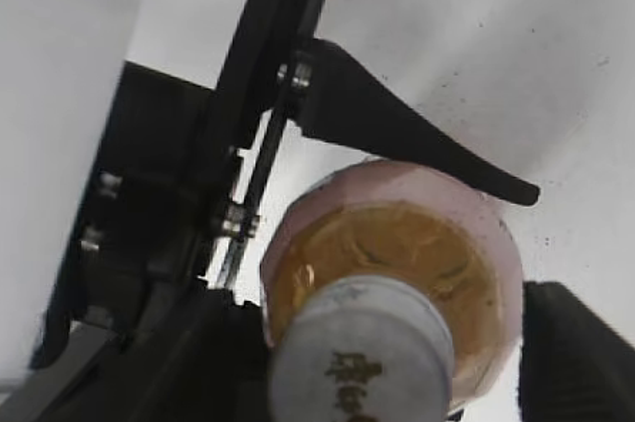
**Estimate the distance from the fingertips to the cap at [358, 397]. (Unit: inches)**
0.5 inches

